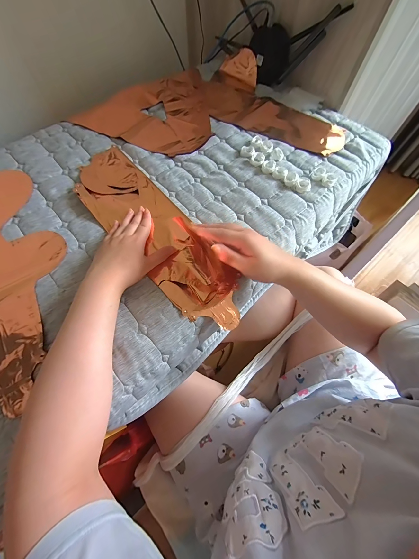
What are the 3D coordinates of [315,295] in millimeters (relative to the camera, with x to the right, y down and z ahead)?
(162, 24, 346)

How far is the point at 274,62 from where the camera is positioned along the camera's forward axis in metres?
0.576

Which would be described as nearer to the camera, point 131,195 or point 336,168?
point 131,195

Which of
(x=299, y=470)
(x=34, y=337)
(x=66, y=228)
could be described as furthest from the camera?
(x=66, y=228)

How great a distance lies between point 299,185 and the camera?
0.462m

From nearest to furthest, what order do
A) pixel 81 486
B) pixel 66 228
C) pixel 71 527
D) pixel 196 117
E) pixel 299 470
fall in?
pixel 71 527
pixel 81 486
pixel 299 470
pixel 66 228
pixel 196 117

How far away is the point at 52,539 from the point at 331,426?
31.5 cm

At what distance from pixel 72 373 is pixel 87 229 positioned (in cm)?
26.4

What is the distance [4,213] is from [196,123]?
450mm

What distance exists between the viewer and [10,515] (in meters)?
0.207

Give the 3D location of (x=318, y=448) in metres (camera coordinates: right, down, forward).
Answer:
(0.135, 0.210, 0.282)

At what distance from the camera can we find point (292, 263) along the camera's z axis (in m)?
0.339

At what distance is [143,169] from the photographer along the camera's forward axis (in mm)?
484

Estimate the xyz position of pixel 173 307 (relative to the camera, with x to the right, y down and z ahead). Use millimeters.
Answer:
(-57, 45, 356)

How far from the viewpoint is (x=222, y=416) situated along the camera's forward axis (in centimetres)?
47.7

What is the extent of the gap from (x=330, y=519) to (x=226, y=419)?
0.276 metres

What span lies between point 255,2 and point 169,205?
570 millimetres

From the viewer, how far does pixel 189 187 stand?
46.5cm

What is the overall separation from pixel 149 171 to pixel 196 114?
213 millimetres

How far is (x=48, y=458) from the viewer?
22.5cm

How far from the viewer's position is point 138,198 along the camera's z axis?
446 mm

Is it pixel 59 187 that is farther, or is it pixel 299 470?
pixel 59 187
